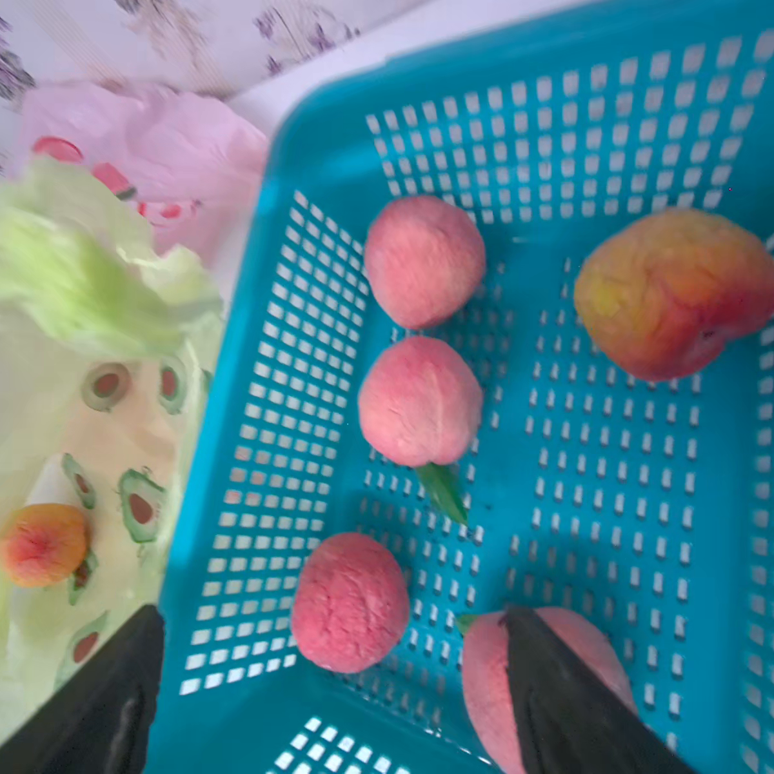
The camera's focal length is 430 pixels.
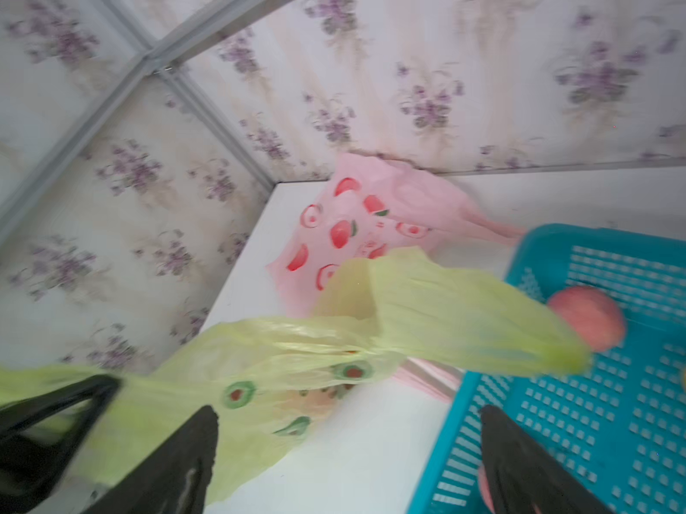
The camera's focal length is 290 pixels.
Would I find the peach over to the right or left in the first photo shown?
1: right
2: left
2
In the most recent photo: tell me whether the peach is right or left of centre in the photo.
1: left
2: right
2
